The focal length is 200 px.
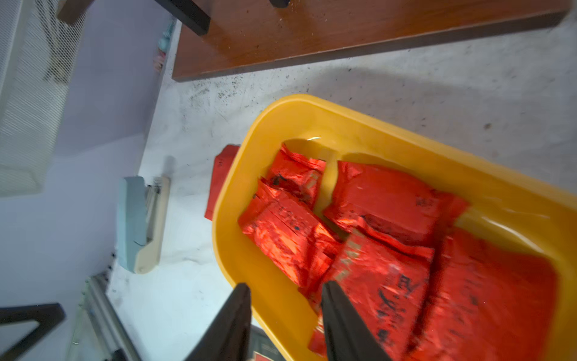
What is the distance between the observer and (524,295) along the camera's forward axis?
0.374ft

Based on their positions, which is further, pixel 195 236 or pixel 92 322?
pixel 92 322

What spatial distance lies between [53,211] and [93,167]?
10.6 cm

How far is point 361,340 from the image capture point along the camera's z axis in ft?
0.210

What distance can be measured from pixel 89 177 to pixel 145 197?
0.221m

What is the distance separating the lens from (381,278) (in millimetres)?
141

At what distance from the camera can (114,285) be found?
42.9 centimetres

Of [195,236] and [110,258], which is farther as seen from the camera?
[110,258]

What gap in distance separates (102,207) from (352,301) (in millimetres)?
589

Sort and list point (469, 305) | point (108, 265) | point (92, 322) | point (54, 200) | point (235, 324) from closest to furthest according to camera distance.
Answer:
point (235, 324) < point (469, 305) < point (54, 200) < point (92, 322) < point (108, 265)

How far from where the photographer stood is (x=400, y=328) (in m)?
0.127

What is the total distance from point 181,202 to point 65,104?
8.55 inches

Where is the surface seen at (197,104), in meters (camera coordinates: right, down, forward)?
(-0.156, -0.122, 0.345)

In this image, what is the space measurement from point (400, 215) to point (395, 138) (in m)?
0.058

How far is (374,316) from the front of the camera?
13.5 centimetres

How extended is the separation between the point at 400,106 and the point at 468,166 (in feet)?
0.313

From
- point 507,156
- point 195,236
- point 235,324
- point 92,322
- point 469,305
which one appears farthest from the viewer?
point 92,322

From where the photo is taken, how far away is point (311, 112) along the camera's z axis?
171 mm

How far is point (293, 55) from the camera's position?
0.233 m

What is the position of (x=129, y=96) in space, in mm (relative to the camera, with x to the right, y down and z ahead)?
(-365, -179, 456)

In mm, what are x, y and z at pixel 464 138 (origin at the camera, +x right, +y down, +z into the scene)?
(137, -30, 160)

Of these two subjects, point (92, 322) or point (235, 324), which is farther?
point (92, 322)

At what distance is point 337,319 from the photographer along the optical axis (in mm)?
78
